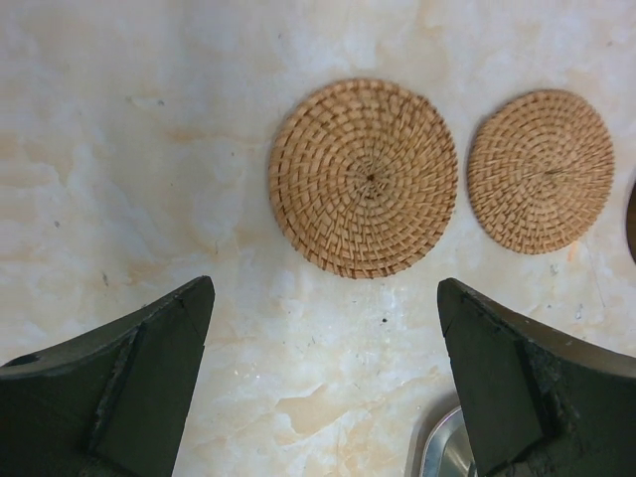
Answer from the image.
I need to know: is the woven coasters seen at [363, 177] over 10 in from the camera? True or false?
False.
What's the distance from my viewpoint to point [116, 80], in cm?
18.2 cm.
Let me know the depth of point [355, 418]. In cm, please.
23.4 cm.
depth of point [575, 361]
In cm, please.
7.2 cm.
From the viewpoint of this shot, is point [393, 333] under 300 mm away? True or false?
True.
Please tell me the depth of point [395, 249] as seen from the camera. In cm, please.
21.9 cm.
